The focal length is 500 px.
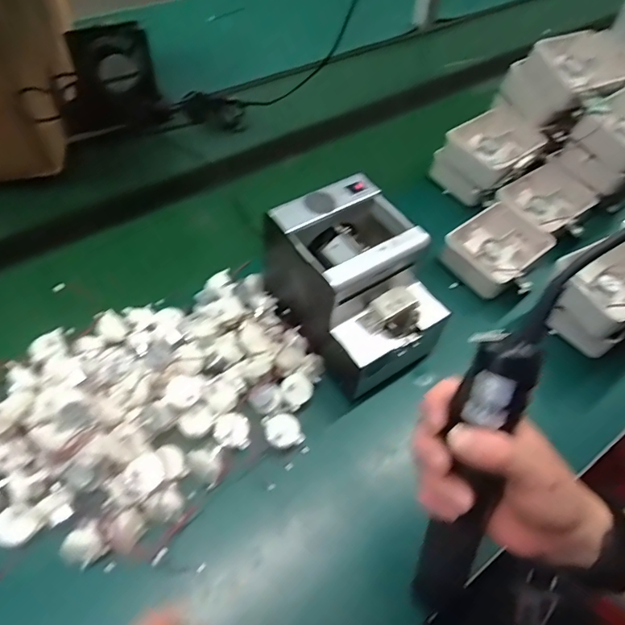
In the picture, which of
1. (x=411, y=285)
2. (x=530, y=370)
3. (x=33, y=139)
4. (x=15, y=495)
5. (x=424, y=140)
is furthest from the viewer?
(x=424, y=140)

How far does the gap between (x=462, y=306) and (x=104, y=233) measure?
1.834 ft

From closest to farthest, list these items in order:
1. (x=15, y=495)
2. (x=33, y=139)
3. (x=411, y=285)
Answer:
(x=15, y=495) < (x=411, y=285) < (x=33, y=139)

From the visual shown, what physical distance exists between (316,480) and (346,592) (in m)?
0.10

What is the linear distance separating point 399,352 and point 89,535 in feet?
1.09

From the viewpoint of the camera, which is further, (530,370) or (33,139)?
(33,139)

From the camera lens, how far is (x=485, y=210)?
69.7 centimetres

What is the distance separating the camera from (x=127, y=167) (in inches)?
29.72

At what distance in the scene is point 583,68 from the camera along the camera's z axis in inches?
27.57

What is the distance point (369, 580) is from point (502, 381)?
28.5 cm

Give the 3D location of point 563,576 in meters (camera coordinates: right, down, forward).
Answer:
(0.171, 0.180, 0.341)

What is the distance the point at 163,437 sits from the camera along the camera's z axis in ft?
1.61

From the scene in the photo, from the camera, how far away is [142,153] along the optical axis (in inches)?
29.24

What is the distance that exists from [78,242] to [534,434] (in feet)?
2.38

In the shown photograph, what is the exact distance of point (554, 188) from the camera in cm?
72.5

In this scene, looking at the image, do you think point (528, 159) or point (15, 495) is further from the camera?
point (528, 159)

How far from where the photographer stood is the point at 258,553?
0.46 metres

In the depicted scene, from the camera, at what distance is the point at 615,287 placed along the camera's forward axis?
57.0 centimetres

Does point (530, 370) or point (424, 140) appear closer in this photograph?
point (530, 370)

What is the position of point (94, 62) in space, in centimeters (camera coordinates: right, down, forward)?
(-33.6, -38.5, 77.1)

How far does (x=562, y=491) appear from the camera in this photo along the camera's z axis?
30.2 cm

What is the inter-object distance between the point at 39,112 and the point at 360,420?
22.61 inches

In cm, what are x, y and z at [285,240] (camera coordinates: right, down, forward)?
(-2.7, -7.3, 50.5)
